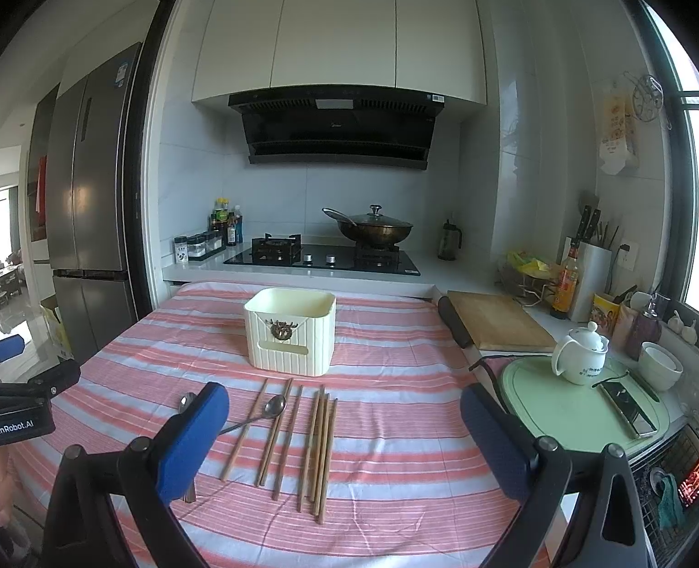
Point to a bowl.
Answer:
(659, 373)

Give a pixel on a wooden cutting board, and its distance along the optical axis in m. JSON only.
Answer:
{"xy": [495, 325], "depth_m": 0.586}

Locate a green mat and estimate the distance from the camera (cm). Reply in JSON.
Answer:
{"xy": [572, 410], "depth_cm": 30.6}

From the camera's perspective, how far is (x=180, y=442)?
0.065 meters

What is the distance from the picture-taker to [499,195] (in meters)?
0.894

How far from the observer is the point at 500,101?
2.558 feet

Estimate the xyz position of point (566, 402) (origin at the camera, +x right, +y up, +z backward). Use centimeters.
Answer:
(35.5, -18.5, -32.4)

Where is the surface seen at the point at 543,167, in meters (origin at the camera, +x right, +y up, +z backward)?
(0.720, 0.443, -0.797)

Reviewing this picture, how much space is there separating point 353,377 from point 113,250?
111.7 cm

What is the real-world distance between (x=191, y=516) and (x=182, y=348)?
41.3cm

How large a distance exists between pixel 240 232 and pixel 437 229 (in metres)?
1.054

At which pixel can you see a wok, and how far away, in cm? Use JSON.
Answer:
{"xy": [376, 231], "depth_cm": 106.3}

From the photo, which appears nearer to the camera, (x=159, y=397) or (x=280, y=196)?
(x=159, y=397)

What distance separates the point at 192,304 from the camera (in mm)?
778

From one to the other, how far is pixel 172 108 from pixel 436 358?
1.278 metres

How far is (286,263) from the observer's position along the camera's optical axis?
1055 mm

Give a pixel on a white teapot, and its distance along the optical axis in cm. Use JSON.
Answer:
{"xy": [579, 355], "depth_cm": 34.5}

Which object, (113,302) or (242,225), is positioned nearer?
(113,302)

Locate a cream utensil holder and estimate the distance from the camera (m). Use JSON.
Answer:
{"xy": [291, 332], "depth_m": 0.480}

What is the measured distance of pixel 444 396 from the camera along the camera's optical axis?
0.458 metres

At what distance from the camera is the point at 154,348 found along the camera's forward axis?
0.522 meters

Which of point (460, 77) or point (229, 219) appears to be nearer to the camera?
point (460, 77)

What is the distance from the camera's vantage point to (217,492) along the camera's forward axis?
24.6cm
